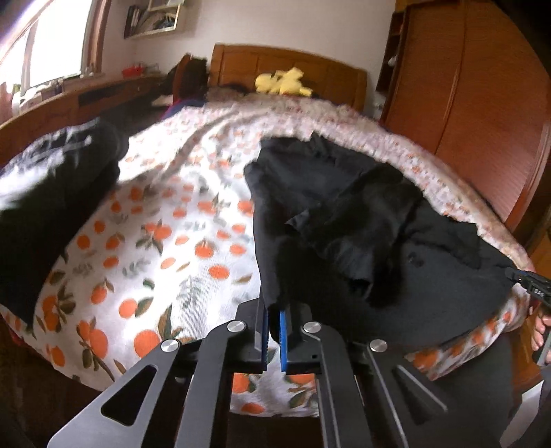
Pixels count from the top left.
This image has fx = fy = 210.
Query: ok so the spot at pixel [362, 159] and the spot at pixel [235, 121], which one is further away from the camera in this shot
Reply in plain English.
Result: Farther: the spot at pixel [235, 121]
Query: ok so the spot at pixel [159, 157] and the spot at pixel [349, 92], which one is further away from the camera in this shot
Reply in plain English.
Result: Farther: the spot at pixel [349, 92]
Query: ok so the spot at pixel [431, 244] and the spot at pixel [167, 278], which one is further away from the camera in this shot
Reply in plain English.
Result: Farther: the spot at pixel [431, 244]
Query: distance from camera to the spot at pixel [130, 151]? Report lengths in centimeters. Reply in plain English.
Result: It's roughly 46.5 cm from the lens.
